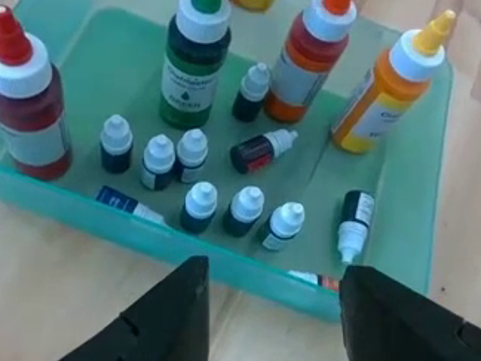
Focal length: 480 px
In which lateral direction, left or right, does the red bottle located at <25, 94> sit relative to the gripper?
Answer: left
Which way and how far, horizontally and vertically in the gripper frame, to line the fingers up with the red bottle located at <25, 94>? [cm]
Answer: left: 10.4 centimetres, then up: 2.6 centimetres
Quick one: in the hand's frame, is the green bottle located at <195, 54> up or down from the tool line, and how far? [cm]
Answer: up: 3.9 centimetres
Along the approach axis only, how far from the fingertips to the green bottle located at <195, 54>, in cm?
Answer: 17.0 centimetres
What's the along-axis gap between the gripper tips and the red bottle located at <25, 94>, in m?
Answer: 0.118 metres
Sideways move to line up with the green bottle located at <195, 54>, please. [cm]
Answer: left: 3.3 centimetres
